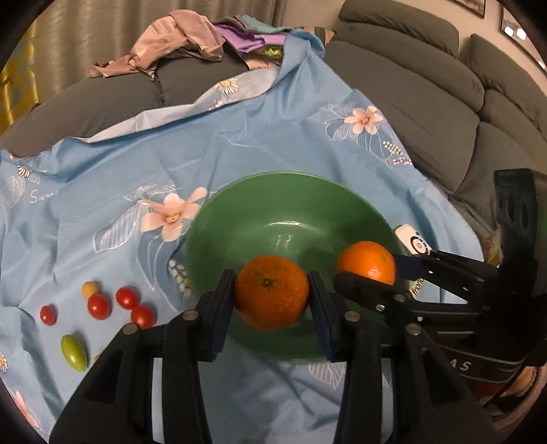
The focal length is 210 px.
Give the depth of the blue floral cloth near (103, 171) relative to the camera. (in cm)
approx. 32.8 cm
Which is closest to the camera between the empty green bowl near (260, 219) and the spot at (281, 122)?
the empty green bowl near (260, 219)
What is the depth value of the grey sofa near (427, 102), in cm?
approx. 48.0 cm
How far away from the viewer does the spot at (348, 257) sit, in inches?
approx. 5.5 in
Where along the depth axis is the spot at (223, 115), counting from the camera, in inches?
approx. 18.7 in
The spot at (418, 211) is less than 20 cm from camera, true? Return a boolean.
false
